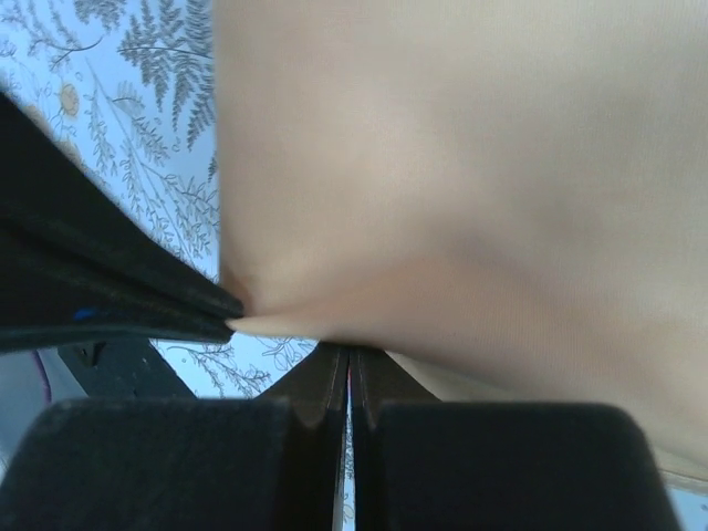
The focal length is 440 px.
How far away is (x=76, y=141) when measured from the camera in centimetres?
25.5

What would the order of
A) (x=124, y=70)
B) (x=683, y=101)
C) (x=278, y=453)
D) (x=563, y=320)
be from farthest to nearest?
(x=124, y=70) > (x=563, y=320) > (x=683, y=101) > (x=278, y=453)

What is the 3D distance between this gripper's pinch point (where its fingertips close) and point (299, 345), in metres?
0.052

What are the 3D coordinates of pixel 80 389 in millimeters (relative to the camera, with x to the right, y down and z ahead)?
(-234, 102, 367)

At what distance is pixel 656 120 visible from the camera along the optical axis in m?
0.095

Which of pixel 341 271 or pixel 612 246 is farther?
pixel 341 271

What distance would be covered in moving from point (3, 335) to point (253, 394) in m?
0.155

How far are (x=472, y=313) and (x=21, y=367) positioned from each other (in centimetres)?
50.9

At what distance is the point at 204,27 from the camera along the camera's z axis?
0.173 meters

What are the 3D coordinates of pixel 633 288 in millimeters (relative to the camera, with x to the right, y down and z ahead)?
(69, 4, 106)

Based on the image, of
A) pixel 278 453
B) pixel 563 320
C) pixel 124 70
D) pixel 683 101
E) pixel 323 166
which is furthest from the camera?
pixel 124 70

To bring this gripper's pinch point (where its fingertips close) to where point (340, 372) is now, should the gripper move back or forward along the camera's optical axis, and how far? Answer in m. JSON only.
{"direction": "back", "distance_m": 0.055}

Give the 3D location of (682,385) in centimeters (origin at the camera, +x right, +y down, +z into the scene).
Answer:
(8.0, 2.8, 10.5)

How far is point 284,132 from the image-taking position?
0.482 ft

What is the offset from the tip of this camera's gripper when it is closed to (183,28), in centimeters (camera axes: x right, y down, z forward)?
(-7.0, -12.1, 3.1)

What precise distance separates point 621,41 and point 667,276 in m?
0.054

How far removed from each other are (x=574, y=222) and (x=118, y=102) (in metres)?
0.221

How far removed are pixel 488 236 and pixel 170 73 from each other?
0.159 meters

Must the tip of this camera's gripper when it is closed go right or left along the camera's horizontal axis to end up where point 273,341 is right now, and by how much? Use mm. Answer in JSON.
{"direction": "left", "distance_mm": 36}

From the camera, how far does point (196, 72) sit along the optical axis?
18.3 cm

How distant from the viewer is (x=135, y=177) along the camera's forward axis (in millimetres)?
230

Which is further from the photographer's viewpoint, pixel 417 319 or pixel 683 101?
pixel 417 319

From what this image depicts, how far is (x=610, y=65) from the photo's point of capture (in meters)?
0.096

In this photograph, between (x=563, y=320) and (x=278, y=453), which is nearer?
(x=278, y=453)

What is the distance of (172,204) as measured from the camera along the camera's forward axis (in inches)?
8.58

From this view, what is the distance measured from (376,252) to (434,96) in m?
0.048

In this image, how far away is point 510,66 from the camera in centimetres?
10.7
